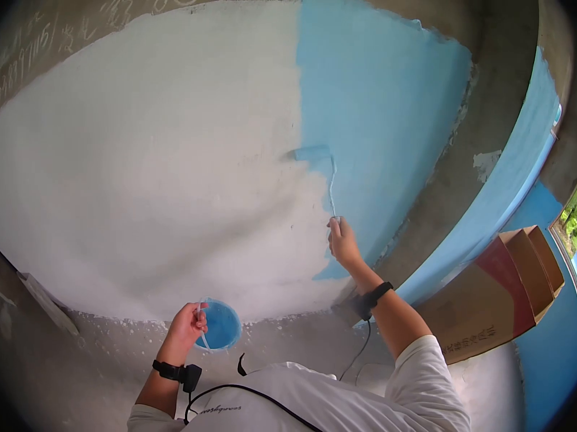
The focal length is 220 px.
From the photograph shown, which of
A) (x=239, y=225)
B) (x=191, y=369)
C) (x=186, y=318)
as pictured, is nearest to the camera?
(x=191, y=369)

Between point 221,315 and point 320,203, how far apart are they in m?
0.480

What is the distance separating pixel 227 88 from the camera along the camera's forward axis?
39.0 cm

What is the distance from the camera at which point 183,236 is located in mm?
684

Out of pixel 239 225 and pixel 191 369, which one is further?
pixel 239 225

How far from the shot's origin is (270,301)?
125.5 cm

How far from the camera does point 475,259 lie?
1045 mm

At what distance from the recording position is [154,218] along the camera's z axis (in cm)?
58.1

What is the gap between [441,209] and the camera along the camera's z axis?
0.653m

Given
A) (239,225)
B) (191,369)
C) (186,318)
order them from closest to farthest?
1. (191,369)
2. (186,318)
3. (239,225)

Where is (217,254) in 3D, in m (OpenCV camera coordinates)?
(-0.271, 0.150, 0.819)

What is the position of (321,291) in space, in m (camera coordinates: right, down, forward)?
(0.197, 0.457, 1.276)

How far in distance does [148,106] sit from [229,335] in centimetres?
70.4

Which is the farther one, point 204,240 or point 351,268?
point 204,240

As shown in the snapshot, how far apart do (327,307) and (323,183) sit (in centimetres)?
121.9

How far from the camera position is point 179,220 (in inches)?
24.59

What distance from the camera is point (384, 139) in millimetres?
576

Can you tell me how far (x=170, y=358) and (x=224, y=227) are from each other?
443 millimetres

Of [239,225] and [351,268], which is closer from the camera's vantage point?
[351,268]

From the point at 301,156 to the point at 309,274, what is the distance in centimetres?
66.9

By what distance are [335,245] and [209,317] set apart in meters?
0.476

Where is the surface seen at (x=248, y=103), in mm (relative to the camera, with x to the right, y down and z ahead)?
(-86, -239, 428)

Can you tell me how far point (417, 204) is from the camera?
0.796 meters
